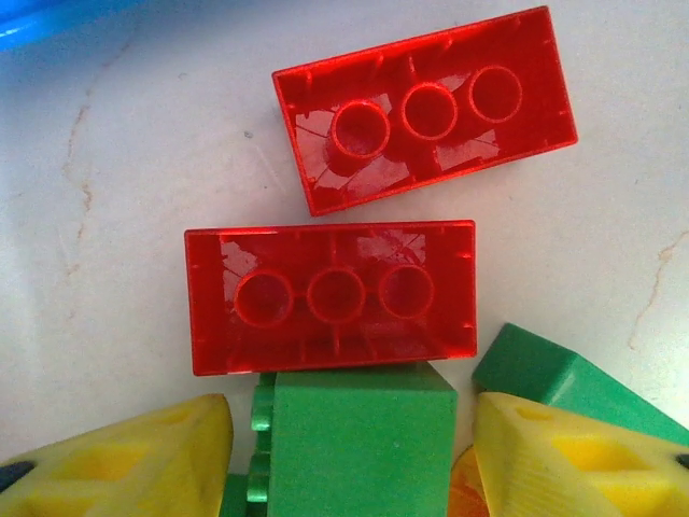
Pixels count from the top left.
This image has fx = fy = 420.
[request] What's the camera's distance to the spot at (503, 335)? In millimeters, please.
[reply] 119 millimeters.
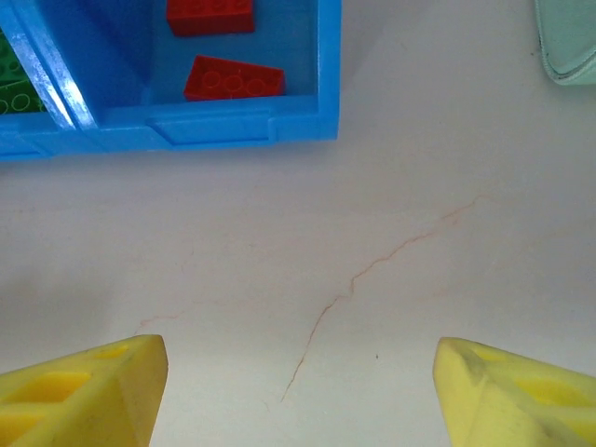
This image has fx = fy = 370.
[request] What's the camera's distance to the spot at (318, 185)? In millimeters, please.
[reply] 255 millimeters.
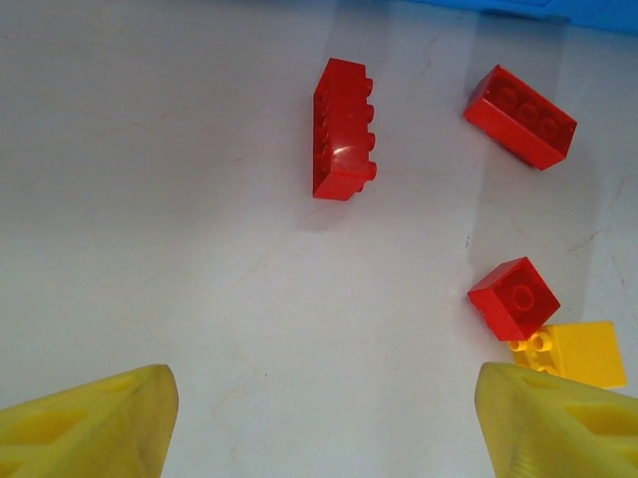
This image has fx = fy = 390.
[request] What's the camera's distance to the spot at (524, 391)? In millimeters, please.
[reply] 74 millimeters.
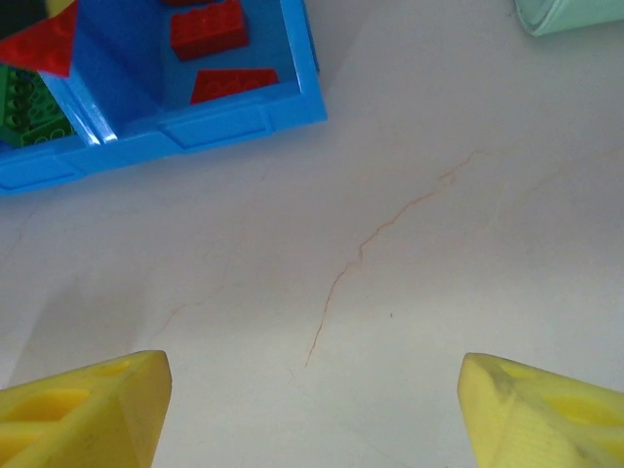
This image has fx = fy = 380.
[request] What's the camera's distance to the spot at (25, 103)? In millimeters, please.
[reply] 329 millimeters.
